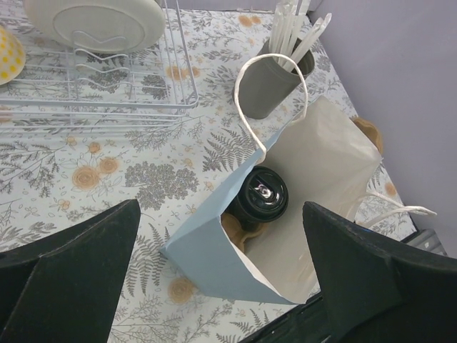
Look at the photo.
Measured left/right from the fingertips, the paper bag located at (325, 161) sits 142 millimeters right.
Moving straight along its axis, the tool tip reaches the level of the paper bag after 179 millimeters.
